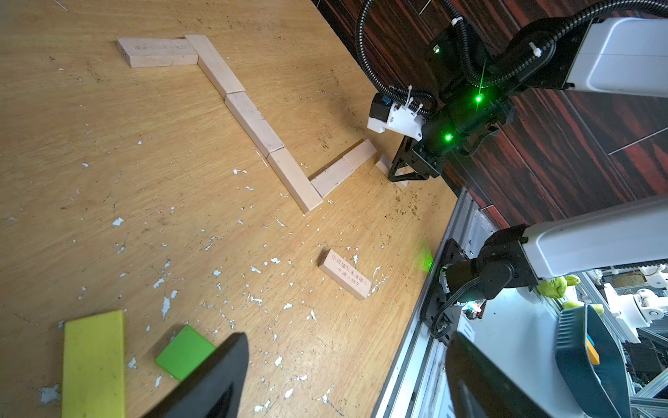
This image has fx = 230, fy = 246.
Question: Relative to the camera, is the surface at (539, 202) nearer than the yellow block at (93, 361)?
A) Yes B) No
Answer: B

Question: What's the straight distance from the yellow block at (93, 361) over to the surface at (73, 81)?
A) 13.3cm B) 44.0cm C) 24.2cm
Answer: C

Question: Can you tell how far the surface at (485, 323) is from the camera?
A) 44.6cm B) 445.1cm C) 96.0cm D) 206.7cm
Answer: A

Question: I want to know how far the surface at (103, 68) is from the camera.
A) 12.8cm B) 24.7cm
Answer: B

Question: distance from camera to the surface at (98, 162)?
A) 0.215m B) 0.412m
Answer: A

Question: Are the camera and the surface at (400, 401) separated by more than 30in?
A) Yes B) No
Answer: B

